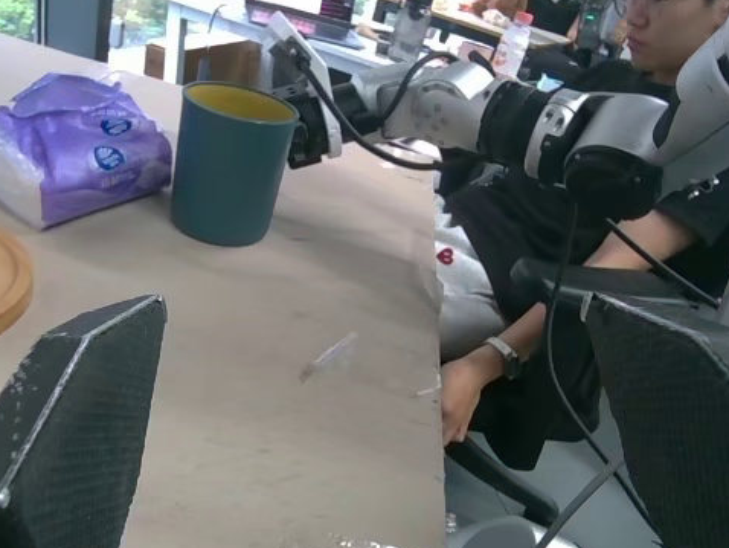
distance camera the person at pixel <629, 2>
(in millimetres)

868

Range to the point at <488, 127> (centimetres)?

43.5

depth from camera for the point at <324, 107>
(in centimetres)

44.4

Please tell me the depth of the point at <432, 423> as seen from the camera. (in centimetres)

31.1

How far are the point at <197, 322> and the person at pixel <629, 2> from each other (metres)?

0.821

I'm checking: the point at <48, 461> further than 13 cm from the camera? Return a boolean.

false

